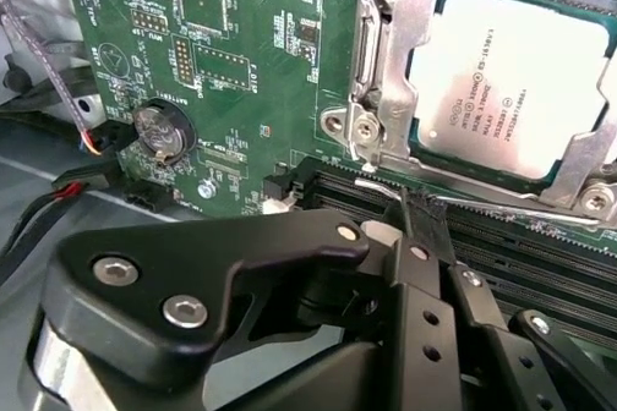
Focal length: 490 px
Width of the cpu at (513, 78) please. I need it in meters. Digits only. 0.048
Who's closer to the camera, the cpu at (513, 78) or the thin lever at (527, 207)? cpu
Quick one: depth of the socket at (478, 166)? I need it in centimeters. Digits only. 14.4
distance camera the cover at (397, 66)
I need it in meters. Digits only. 0.128
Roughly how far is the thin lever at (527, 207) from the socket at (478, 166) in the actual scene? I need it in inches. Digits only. 0.8
